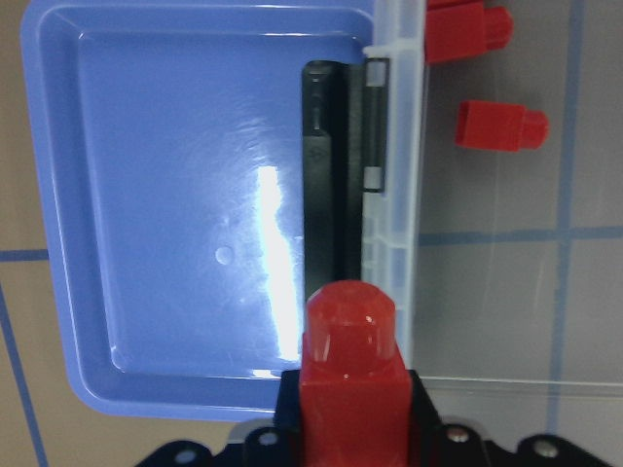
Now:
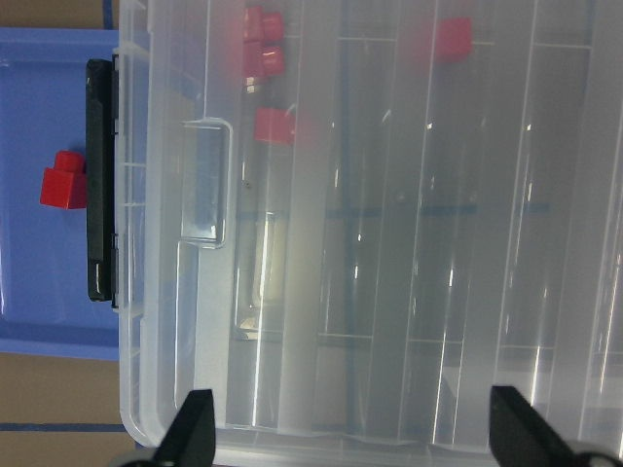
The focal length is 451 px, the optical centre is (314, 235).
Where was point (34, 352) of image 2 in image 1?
[163, 412]
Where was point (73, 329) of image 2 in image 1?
[204, 379]
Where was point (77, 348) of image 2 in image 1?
[216, 407]
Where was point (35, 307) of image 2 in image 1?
[154, 354]
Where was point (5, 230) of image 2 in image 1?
[108, 261]
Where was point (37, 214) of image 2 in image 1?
[149, 241]
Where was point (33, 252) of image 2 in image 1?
[147, 288]
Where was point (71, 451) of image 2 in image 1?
out of view
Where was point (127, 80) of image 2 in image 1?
[405, 105]
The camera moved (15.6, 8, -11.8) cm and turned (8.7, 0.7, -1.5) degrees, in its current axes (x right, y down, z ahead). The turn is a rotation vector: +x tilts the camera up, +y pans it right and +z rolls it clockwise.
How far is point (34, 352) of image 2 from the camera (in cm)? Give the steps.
In image 1: (163, 412)
Lens distortion: small
With the camera's turn undone = (163, 412) rotated by (-8.7, -0.7, 1.5) degrees = (139, 493)
Parallax in y = 493 − 352 = 141 px
Pixels from centre = 493 − 235 = 258 px
Depth = (focal length × move down − pixels from centre × move ahead) ÷ parallax = (451 × 8 − 258 × (-11.8)) ÷ 141 = (3608 − (-3044.4)) ÷ 141 = 6652.4 ÷ 141 = 47.2 cm
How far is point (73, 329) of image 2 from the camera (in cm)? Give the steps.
In image 1: (204, 379)
Lens distortion: small
With the camera's turn undone = (204, 379) rotated by (-8.7, -0.7, 1.5) degrees = (186, 456)
Parallax in y = 456 − 329 = 127 px
Pixels from centre = 456 − 235 = 221 px
Depth = (focal length × move down − pixels from centre × move ahead) ÷ parallax = (451 × 8 − 221 × (-11.8)) ÷ 127 = (3608 − (-2607.8)) ÷ 127 = 6215.8 ÷ 127 = 48.9 cm
